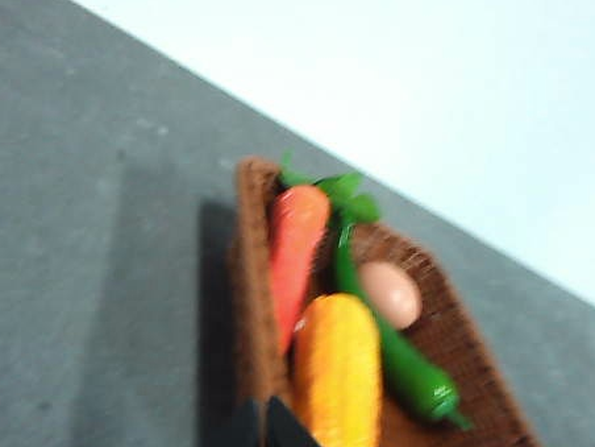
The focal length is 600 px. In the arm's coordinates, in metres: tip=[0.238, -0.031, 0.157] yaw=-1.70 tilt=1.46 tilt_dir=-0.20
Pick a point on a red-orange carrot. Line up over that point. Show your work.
Red-orange carrot: at (295, 256)
Spot straight below the gripper: below the picture
Offset right in the picture ≈ 0.064 m
Offset up in the picture ≈ 0.251 m
Picture right, in the arm's axes = (cos(yaw), sin(yaw)) = (cos(-1.70), sin(-1.70)) = (-0.129, -0.992)
Picture up, in the arm's axes = (-sin(yaw), cos(yaw)) = (0.992, -0.129)
Move = offset right × picture right + offset up × picture up = 0.064 × (-0.129, -0.992) + 0.251 × (0.992, -0.129) = (0.241, -0.096) m
Target = tip + move = (0.238, -0.031) + (0.241, -0.096) = (0.479, -0.127) m
Length of the move = √(0.241² + (-0.096)²) = 0.259 m
Lined up before moving (within 0.02 m)? 0.259 ≥ 0.02, so no
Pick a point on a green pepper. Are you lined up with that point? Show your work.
Green pepper: at (411, 368)
Spot straight below the gripper: below the picture
Offset right in the picture ≈ 0.161 m
Offset up in the picture ≈ 0.217 m
Picture right, in the arm's axes = (cos(yaw), sin(yaw)) = (cos(-1.70), sin(-1.70)) = (-0.129, -0.992)
Picture up, in the arm's axes = (-sin(yaw), cos(yaw)) = (0.992, -0.129)
Move = offset right × picture right + offset up × picture up = 0.161 × (-0.129, -0.992) + 0.217 × (0.992, -0.129) = (0.194, -0.188) m
Target = tip + move = (0.238, -0.031) + (0.194, -0.188) = (0.432, -0.219) m
Length of the move = √(0.194² + (-0.188)²) = 0.270 m
Lined up (within 0.02 m)? 0.270 ≥ 0.02, so no
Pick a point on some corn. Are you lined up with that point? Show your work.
Corn: at (337, 380)
Spot straight below the gripper: below the picture
Offset right in the picture ≈ 0.086 m
Offset up in the picture ≈ 0.143 m
Picture right, in the arm's axes = (cos(yaw), sin(yaw)) = (cos(-1.70), sin(-1.70)) = (-0.129, -0.992)
Picture up, in the arm's axes = (-sin(yaw), cos(yaw)) = (0.992, -0.129)
Move = offset right × picture right + offset up × picture up = 0.086 × (-0.129, -0.992) + 0.143 × (0.992, -0.129) = (0.131, -0.104) m
Target = tip + move = (0.238, -0.031) + (0.131, -0.104) = (0.369, -0.135) m
Length of the move = √(0.131² + (-0.104)²) = 0.167 m
Lined up (within 0.02 m)? 0.167 ≥ 0.02, so no
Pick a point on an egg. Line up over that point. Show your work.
Egg: at (391, 293)
Spot straight below the gripper: below the picture
Offset right in the picture ≈ 0.156 m
Offset up in the picture ≈ 0.291 m
Picture right, in the arm's axes = (cos(yaw), sin(yaw)) = (cos(-1.70), sin(-1.70)) = (-0.129, -0.992)
Picture up, in the arm's axes = (-sin(yaw), cos(yaw)) = (0.992, -0.129)
Move = offset right × picture right + offset up × picture up = 0.156 × (-0.129, -0.992) + 0.291 × (0.992, -0.129) = (0.269, -0.192) m
Target = tip + move = (0.238, -0.031) + (0.269, -0.192) = (0.507, -0.223) m
Length of the move = √(0.269² + (-0.192)²) = 0.330 m
Lined up before moving (within 0.02 m)? 0.330 ≥ 0.02, so no
